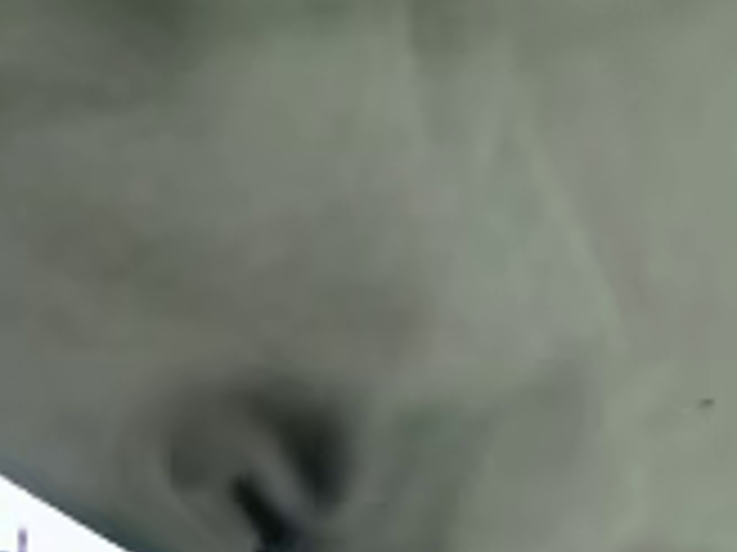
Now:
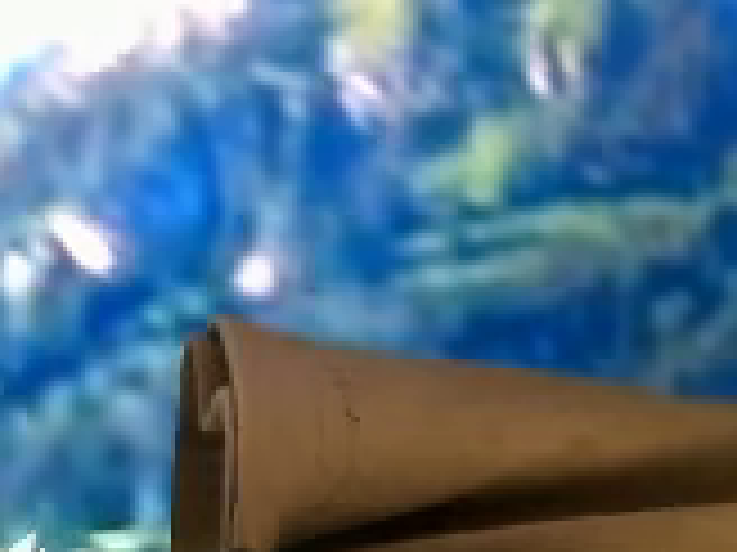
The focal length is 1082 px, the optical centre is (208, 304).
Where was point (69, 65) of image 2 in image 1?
out of view
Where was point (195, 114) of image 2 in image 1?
out of view
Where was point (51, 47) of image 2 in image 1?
out of view
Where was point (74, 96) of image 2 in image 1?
out of view
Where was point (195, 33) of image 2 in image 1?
out of view
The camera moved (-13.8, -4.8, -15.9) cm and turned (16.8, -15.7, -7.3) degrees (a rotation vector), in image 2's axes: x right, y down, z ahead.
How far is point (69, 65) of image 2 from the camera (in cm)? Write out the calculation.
In image 1: out of view, so can't triangulate
Depth by eye: about 26.0 cm
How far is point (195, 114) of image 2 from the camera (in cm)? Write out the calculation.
In image 1: out of view, so can't triangulate
Depth by eye: about 26.7 cm
